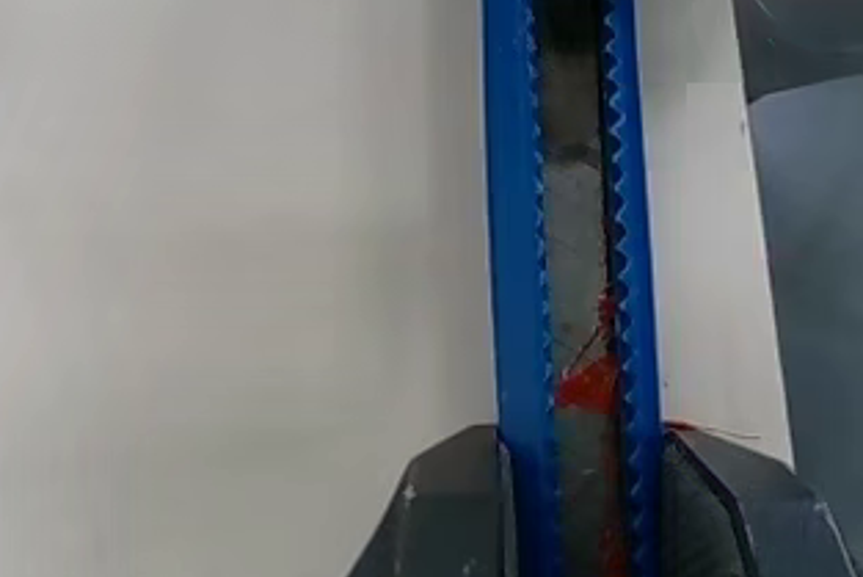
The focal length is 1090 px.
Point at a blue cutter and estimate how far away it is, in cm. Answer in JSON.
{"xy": [577, 310], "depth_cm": 10.0}
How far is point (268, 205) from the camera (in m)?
0.108
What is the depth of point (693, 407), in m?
0.107
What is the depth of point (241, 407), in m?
0.104
